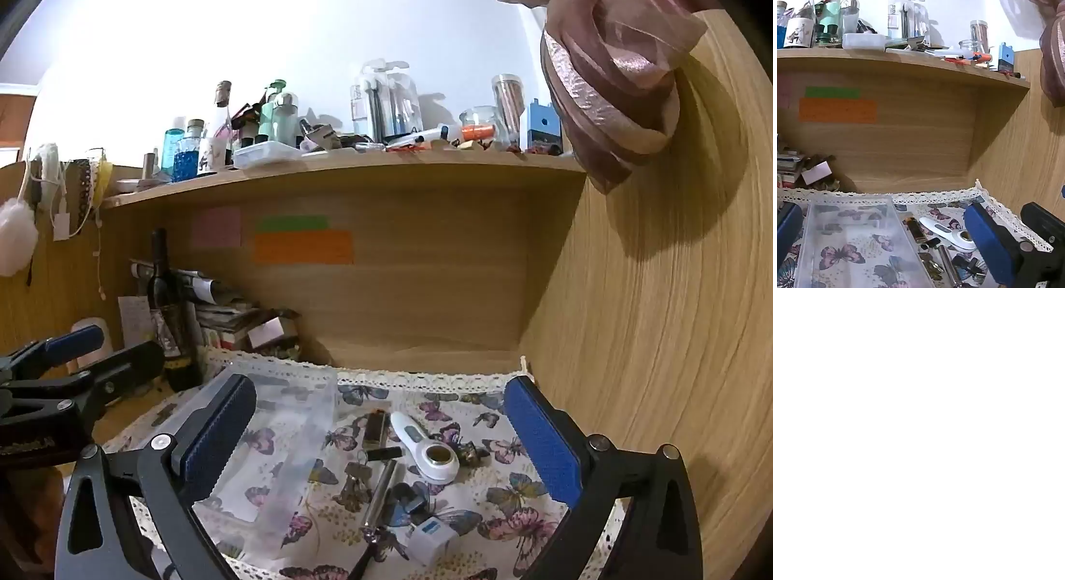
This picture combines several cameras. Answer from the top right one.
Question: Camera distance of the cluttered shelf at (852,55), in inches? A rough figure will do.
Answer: Somewhere near 10 in.

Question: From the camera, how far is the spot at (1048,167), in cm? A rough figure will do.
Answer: Approximately 36 cm.

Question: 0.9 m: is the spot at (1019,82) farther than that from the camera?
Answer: no

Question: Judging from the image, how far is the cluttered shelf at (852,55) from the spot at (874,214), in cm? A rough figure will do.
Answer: Straight line: 34 cm.

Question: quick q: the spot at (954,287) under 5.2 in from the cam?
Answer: no

